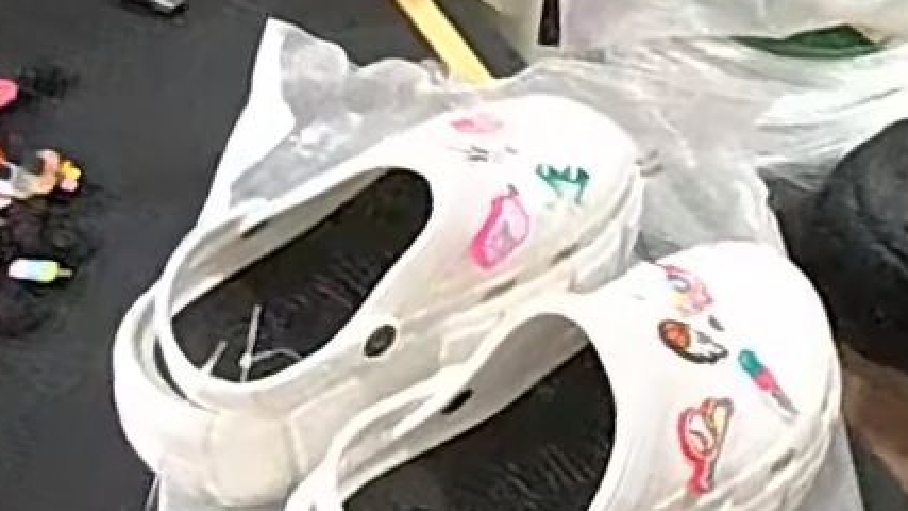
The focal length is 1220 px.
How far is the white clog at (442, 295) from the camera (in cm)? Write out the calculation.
Edges: (129, 442), (609, 118)
Real span ≈ 25.1 cm
Span in the image = √((609 − 129)² + (442 − 118)²) = 579 px
Distance from the camera = focal length × real span / span in the image = 1220 × 25.1 / 579 = 52.9 cm
